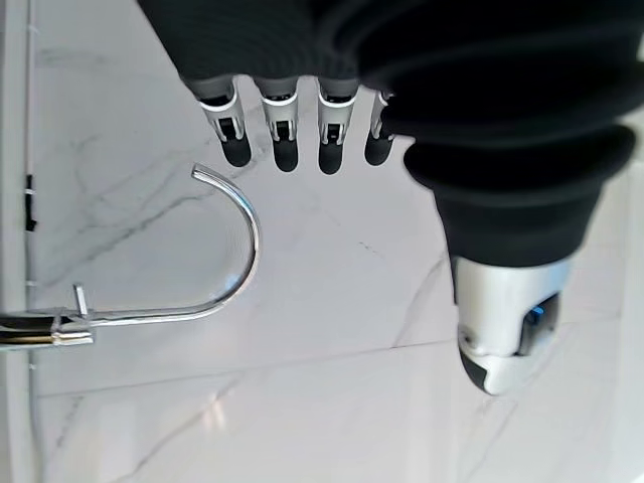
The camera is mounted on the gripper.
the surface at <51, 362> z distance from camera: 45 centimetres
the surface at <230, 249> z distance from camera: 56 centimetres
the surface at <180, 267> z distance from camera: 52 centimetres
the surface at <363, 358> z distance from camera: 67 centimetres
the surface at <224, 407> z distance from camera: 55 centimetres
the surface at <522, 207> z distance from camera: 6 centimetres
